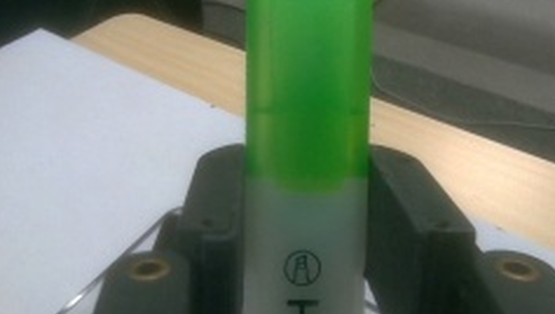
viewer distance to the spot at pixel x=3, y=115: 347 mm
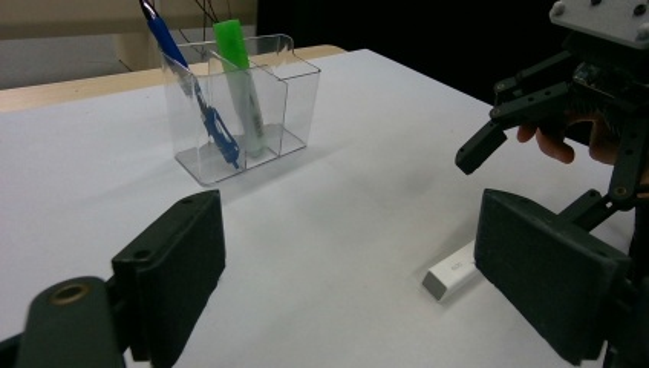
viewer distance to the spot at pixel x=383, y=109: 475 mm
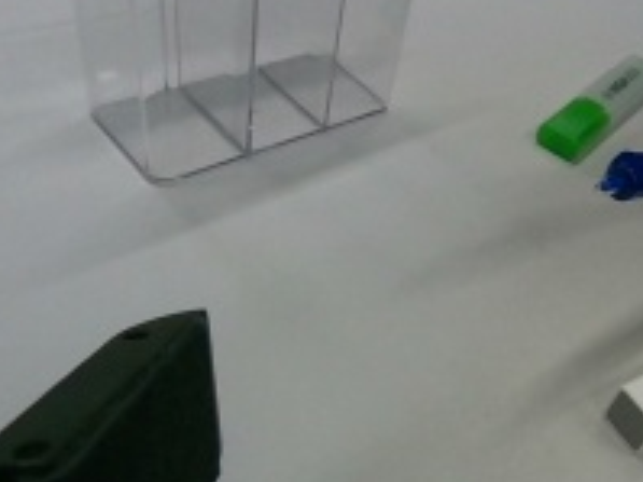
viewer distance to the spot at pixel x=512, y=202: 317 mm
